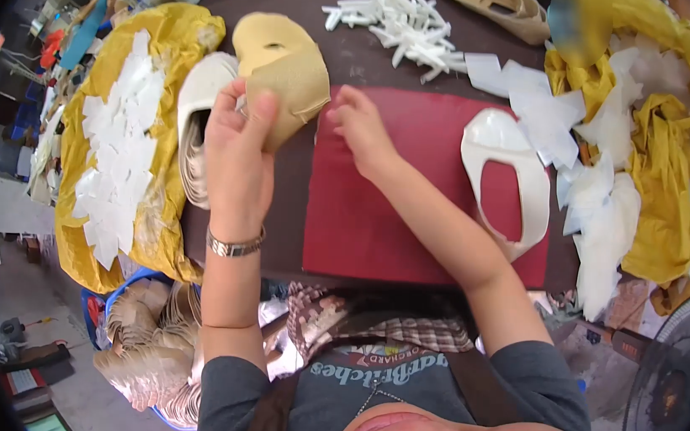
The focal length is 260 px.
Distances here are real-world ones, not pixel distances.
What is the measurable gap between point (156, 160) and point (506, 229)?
63.0cm

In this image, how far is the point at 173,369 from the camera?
389 mm

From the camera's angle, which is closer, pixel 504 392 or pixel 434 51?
pixel 504 392

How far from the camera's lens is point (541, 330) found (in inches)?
7.68

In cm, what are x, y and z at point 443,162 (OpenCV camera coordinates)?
(14.9, -8.0, 36.7)

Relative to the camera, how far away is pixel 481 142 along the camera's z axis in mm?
350

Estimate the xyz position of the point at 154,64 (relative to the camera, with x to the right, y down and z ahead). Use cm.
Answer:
(-43.2, -33.1, 38.8)

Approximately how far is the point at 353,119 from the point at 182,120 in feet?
1.03

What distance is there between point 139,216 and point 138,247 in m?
0.08

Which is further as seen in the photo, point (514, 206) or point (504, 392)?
point (514, 206)

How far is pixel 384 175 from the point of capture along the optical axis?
0.29 meters

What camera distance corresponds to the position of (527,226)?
330 mm

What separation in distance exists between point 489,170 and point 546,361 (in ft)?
0.94

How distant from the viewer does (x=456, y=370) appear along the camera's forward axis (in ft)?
0.69

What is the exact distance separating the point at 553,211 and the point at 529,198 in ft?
0.30

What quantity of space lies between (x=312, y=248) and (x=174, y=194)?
0.923 feet

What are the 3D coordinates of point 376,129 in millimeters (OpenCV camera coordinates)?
(36, -99, 284)

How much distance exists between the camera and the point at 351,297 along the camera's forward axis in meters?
0.46

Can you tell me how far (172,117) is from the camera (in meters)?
0.41

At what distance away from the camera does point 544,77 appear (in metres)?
0.31
